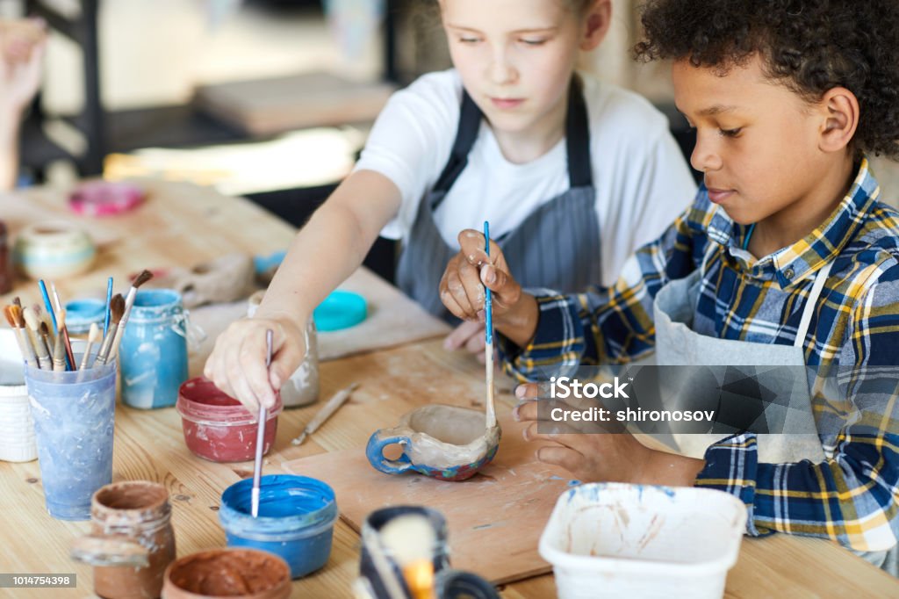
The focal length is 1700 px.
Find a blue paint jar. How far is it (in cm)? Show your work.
Pixel: (154, 350)
Edges: (147, 408), (161, 289)
Size in the image = √((161 − 147)² + (408 − 289)²) = 120 px
Real size ≈ 11.5 cm
Depth = focal length × real size ÷ size in the image = 1700 × 11.5 ÷ 120 = 162.9 cm
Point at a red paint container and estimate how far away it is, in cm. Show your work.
Pixel: (220, 422)
Edges: (177, 401), (269, 447)
Size in the image = √((269 − 177)² + (447 − 401)²) = 103 px
Real size ≈ 9.2 cm
Depth = focal length × real size ÷ size in the image = 1700 × 9.2 ÷ 103 = 151.8 cm
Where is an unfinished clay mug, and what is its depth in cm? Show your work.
Pixel: (437, 443)
Edges: (365, 449), (498, 438)
Size in the image = √((498 − 365)² + (449 − 438)²) = 133 px
Real size ≈ 11.6 cm
Depth = focal length × real size ÷ size in the image = 1700 × 11.6 ÷ 133 = 148.3 cm
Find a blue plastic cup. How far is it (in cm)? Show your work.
Pixel: (74, 435)
Edges: (72, 519), (75, 353)
Size in the image = √((75 − 72)² + (519 − 353)²) = 166 px
Real size ≈ 13.7 cm
Depth = focal length × real size ÷ size in the image = 1700 × 13.7 ÷ 166 = 140.3 cm
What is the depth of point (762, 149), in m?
1.532
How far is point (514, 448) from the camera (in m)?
1.552
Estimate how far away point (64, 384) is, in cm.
139.4
